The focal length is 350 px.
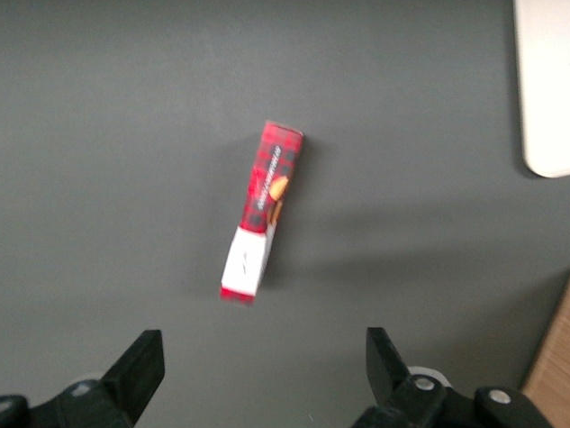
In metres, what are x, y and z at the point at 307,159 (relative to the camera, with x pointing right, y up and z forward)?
(0.030, 0.074, 0.472)

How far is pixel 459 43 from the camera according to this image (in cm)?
43.5

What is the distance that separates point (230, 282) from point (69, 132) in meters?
0.308

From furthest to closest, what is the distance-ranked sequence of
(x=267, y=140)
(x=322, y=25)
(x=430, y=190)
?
(x=430, y=190) → (x=322, y=25) → (x=267, y=140)

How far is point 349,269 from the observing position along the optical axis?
0.500 metres

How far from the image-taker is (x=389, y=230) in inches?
19.15

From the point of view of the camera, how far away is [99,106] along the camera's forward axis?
18.42 inches

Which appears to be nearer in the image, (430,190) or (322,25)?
(322,25)

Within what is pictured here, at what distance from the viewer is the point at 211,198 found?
488 mm

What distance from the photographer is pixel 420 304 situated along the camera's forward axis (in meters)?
0.507

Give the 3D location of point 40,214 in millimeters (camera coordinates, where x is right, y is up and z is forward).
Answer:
(-352, -1, 502)

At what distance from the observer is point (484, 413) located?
8.9 cm

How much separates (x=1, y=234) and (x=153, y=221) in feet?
0.749

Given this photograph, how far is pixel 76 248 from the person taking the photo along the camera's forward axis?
1.674 feet

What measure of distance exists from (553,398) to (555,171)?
12.11 inches

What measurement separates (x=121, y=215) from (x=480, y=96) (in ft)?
1.675

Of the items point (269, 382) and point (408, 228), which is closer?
point (408, 228)

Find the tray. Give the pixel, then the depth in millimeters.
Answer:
(547, 88), 438 millimeters
